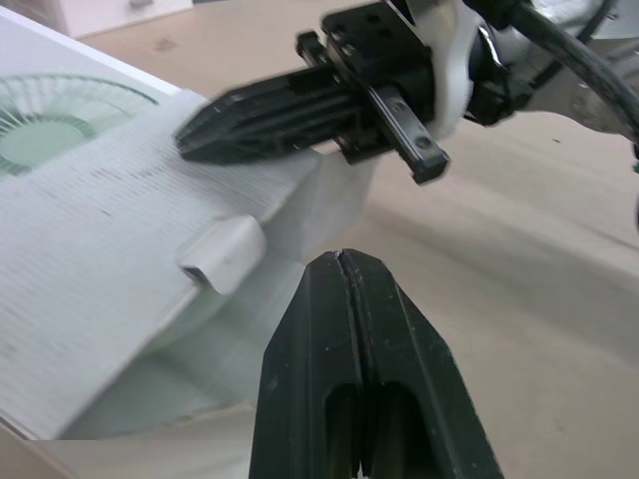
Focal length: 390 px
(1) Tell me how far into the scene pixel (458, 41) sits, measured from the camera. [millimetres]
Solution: 158 millimetres.
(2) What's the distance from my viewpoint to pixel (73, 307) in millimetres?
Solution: I'd say 119 millimetres.
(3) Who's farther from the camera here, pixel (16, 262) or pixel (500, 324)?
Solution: Probably pixel (500, 324).
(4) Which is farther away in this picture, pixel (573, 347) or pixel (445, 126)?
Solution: Pixel (573, 347), by depth.
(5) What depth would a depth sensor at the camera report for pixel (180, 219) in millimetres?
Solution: About 153 millimetres.
